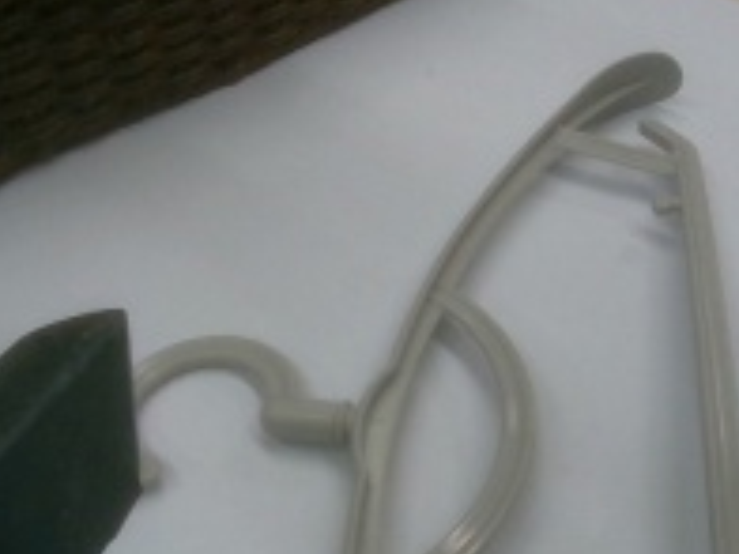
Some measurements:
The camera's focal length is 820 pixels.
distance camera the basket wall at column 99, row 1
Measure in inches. 13.8in
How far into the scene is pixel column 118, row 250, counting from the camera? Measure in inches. 12.7in
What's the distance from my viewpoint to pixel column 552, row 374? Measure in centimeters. 26.5cm
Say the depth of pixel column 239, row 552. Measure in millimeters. 225mm
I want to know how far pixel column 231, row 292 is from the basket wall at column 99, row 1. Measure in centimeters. 14.7cm
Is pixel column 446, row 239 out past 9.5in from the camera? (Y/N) Y
